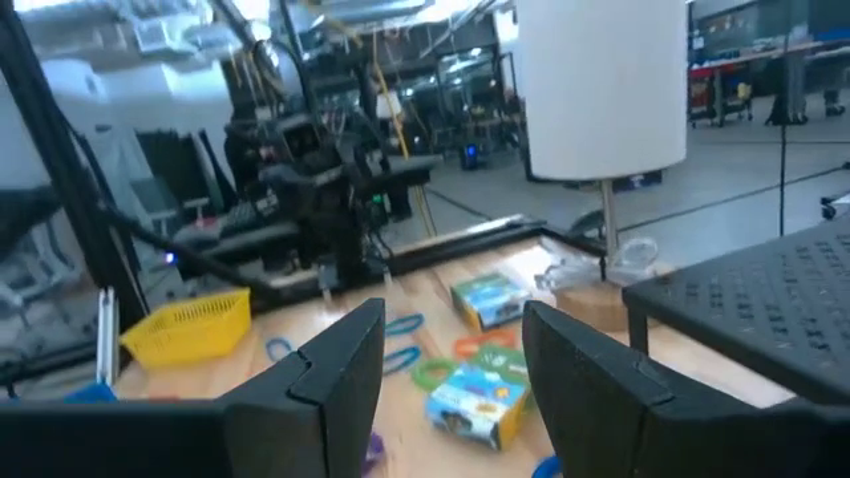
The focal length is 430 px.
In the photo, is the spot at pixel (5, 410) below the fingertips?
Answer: Yes.
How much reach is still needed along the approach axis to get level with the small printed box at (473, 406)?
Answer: Estimated 187 millimetres.
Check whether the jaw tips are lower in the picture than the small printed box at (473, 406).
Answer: No.
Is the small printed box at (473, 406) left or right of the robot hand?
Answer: I'm going with right.
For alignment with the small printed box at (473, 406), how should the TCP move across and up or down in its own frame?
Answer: Go 31 millimetres to the right and 197 millimetres down.
